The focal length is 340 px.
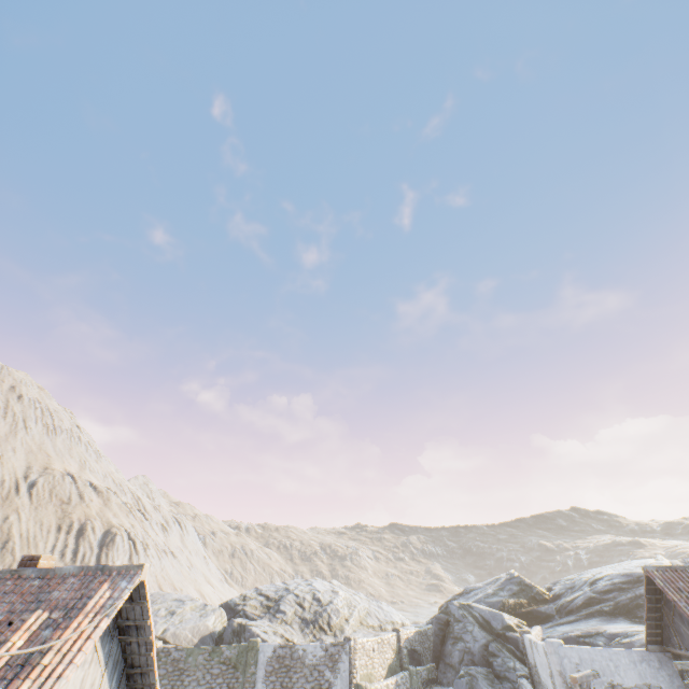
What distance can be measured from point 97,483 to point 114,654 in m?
67.8

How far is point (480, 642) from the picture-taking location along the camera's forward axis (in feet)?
78.8

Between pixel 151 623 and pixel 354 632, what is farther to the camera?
pixel 354 632

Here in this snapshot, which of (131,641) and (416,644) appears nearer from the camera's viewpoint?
(131,641)

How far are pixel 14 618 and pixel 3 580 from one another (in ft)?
4.75

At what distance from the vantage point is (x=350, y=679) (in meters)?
20.3

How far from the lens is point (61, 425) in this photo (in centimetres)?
7338

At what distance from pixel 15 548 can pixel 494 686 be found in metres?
50.4

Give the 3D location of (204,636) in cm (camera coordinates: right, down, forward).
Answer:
(-988, 2055, 2422)

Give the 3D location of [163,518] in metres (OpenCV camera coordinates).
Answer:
(-41.86, 40.12, 79.50)

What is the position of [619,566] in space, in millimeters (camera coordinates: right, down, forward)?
(24777, 20025, 31031)

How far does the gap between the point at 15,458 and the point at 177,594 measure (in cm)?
4625

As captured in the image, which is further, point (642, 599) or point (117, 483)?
point (117, 483)

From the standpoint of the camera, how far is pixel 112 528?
49844mm

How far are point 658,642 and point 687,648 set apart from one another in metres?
1.87

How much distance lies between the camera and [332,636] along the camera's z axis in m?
26.6

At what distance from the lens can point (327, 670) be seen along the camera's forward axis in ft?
67.7

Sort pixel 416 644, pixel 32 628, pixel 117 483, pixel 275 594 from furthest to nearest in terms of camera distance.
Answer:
pixel 117 483 > pixel 275 594 > pixel 416 644 > pixel 32 628

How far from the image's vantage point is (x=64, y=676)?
571 cm

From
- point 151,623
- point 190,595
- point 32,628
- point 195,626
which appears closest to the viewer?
point 32,628

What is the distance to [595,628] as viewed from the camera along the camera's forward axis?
23609 mm

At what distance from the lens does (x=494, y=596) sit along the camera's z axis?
30.1m

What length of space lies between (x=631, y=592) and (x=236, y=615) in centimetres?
3141
